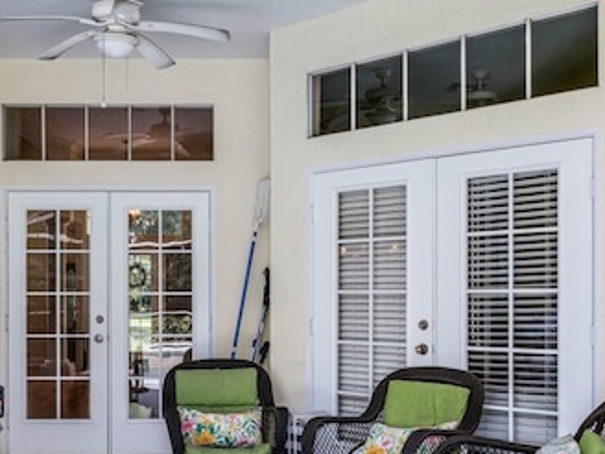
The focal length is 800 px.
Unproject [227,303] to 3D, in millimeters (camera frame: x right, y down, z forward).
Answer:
(-596, 610, 6324)

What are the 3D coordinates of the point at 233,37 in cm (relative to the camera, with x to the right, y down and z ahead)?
(-51, -137, 597)

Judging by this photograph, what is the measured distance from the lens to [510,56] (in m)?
4.83

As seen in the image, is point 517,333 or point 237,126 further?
point 237,126

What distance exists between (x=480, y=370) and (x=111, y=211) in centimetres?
320

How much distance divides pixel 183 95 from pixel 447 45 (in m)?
2.27

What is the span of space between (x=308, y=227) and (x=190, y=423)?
1576 millimetres

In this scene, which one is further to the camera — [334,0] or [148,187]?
[148,187]

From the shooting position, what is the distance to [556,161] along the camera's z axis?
4526 mm

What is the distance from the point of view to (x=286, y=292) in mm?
5642

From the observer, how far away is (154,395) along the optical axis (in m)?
6.28

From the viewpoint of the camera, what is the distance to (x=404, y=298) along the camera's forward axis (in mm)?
5073

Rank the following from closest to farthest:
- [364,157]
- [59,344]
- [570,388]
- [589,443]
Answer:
[589,443] → [570,388] → [364,157] → [59,344]

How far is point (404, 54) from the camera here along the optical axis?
526cm

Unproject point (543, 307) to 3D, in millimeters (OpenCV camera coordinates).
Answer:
(1329, 451, 4523)

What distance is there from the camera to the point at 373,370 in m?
5.21

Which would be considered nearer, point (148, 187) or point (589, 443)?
point (589, 443)

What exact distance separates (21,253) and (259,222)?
193 cm

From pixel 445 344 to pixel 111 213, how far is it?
2951 millimetres

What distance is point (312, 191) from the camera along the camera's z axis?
5571 millimetres

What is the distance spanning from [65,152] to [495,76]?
11.2 ft

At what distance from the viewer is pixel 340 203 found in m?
5.47

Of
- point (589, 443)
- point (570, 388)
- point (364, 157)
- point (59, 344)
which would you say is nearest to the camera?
point (589, 443)
